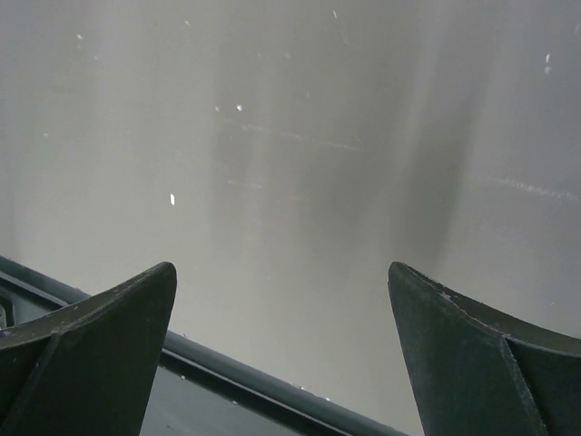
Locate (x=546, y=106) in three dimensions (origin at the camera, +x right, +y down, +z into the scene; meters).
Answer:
(0.125, -0.056, 0.172)

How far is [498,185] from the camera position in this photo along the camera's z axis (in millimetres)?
187

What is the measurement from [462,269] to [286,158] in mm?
125

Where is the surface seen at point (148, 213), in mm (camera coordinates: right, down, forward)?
(-114, -7, 286)

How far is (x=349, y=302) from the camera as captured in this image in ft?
0.78

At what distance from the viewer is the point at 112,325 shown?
9.4cm

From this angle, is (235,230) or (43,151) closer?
(235,230)

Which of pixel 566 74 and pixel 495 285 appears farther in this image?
pixel 495 285

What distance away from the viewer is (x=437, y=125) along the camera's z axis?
7.56 inches

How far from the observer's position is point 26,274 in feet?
1.22

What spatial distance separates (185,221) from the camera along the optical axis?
27.3 centimetres

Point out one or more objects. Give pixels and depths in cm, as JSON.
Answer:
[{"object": "bare dark table", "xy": [318, 136], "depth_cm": 21.9}]

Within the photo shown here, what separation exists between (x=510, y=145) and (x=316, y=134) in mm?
105

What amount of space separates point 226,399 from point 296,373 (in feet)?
0.25

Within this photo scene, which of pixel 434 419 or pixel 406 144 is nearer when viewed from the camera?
pixel 434 419

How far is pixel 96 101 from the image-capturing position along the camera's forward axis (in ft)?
0.92

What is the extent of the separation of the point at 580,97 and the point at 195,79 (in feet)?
0.72

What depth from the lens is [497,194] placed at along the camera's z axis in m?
0.19
